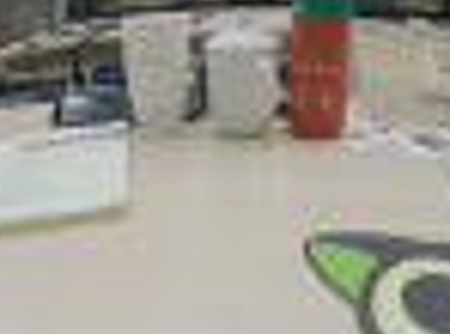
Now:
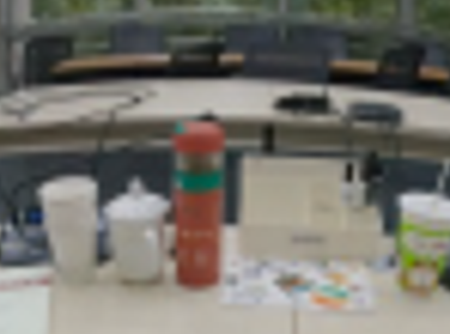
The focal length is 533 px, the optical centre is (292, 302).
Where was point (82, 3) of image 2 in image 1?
out of view
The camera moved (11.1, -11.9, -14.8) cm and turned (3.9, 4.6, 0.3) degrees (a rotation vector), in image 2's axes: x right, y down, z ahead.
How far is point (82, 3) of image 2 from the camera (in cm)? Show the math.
In image 1: out of view, so can't triangulate
Estimated depth ≈ 433.6 cm
